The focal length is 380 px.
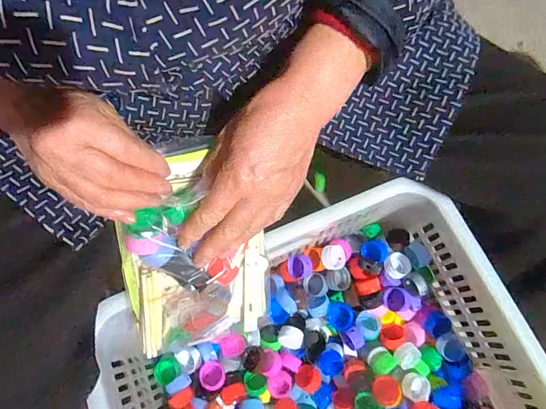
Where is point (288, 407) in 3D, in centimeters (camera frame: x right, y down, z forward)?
(2.1, 27.4, 51.3)

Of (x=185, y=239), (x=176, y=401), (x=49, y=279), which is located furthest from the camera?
(x=176, y=401)

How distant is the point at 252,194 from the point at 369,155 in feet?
0.468

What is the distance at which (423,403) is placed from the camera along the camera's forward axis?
1.547 ft

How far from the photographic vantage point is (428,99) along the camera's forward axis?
35.6cm

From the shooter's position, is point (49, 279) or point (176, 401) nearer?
point (49, 279)

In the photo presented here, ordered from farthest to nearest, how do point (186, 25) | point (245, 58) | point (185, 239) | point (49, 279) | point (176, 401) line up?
1. point (176, 401)
2. point (49, 279)
3. point (185, 239)
4. point (245, 58)
5. point (186, 25)

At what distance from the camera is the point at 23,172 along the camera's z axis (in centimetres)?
29.5

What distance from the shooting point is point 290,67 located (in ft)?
0.923

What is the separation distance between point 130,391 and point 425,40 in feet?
1.573

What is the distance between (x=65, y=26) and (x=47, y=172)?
14.7 centimetres

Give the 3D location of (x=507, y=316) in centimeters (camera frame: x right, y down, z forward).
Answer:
(23.9, 11.5, 38.8)

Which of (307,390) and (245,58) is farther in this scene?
(307,390)

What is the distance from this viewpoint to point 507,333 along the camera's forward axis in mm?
392

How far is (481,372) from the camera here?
0.472 m

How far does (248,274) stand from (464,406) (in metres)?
0.320

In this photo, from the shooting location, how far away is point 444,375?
491 millimetres

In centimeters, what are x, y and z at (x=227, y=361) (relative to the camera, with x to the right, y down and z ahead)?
(-6.0, 20.9, 50.7)

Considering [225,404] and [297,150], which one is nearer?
[297,150]

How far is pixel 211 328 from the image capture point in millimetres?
396

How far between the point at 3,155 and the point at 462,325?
1.737ft

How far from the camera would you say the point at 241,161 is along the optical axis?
28.7 centimetres

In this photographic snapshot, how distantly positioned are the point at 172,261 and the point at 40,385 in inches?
6.19
